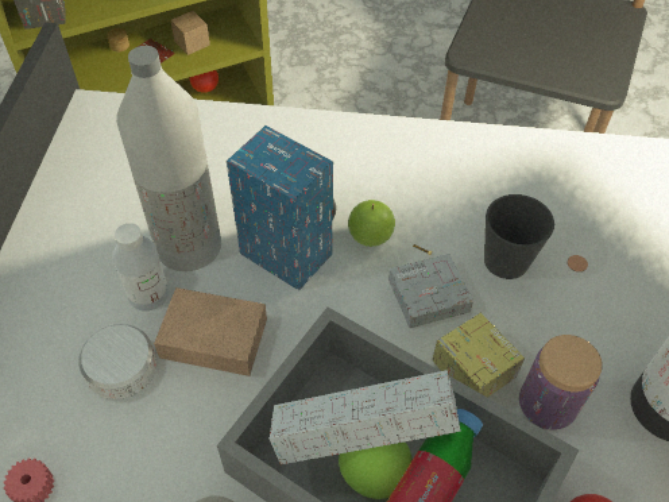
the box at <430, 290> camera distance ... 93 centimetres
lens-to-can at <118, 362> distance ... 86 centimetres
pixel <256, 139> range from camera ... 87 centimetres
range to pixel <542, 42> ... 195 centimetres
